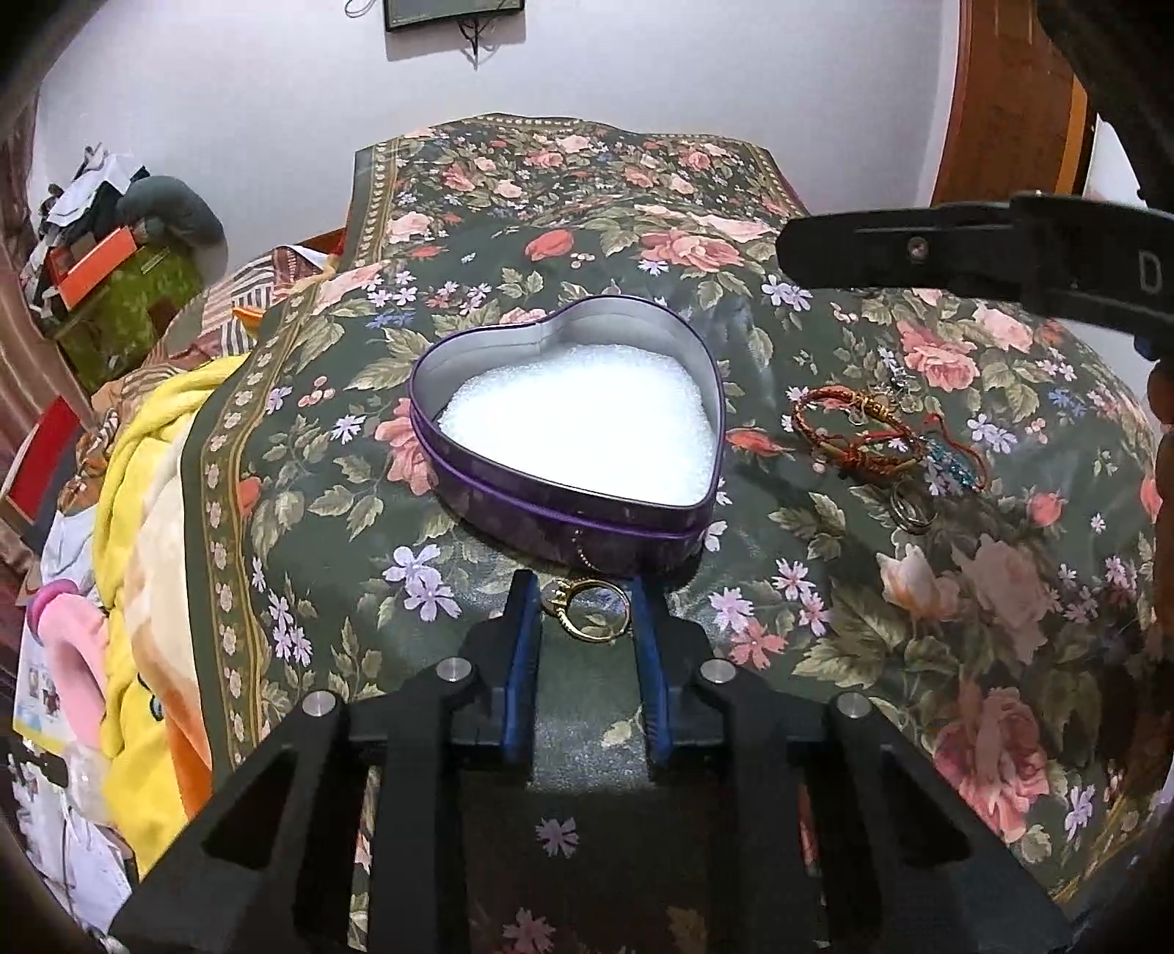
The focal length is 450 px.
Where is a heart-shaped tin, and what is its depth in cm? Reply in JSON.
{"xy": [552, 521], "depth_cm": 11.3}
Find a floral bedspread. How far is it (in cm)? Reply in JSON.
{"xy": [315, 501], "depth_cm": 14.0}
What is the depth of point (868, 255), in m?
0.078
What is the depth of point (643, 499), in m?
0.108
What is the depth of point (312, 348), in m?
0.193
